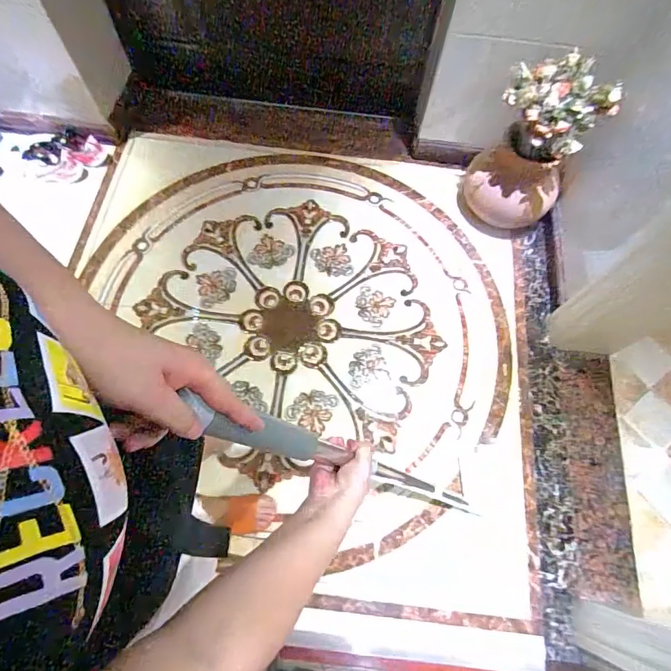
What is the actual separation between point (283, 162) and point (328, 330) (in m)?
0.799

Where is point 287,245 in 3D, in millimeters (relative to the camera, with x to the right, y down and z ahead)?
(-183, -338, 1618)

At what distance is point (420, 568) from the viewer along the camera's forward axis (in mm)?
1218

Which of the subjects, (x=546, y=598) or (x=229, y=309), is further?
(x=229, y=309)

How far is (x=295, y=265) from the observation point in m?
1.587

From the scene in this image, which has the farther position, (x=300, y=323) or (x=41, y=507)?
(x=300, y=323)

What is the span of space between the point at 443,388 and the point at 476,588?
1.895ft

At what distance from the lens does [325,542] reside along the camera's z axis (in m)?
0.419

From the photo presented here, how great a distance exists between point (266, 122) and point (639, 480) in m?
1.837

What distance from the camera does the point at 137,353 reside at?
272 mm

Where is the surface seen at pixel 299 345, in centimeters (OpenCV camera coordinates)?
(-12.2, 3.4, 145.5)

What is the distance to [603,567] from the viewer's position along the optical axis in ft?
4.005

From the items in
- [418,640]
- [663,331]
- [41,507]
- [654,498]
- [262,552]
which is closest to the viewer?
[41,507]

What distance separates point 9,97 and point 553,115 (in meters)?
2.145

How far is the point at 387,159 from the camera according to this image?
74.26 inches

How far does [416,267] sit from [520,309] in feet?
1.364

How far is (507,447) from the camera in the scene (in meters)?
1.333

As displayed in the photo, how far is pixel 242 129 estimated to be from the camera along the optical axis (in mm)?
1787

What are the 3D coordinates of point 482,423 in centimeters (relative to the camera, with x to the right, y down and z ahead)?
(47.0, 28.3, 137.3)

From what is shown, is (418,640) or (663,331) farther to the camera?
(663,331)

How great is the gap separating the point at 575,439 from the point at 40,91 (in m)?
2.494

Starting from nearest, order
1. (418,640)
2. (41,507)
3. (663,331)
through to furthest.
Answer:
(41,507) → (418,640) → (663,331)

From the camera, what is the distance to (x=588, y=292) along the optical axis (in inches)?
59.02
